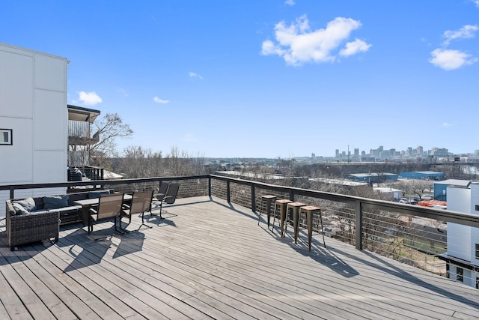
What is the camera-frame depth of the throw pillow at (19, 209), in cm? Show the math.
Opposite edges: (13, 202), (25, 214)
Real size across the view ≈ 28.7 cm
Size in the image = sqrt((25 - 13)^2 + (214 - 202)^2) = 17 px
Focal length ≈ 240 px
Distance from the camera = focal length * real size / size in the image = 240 * 28.7 / 17 = 405.2 cm
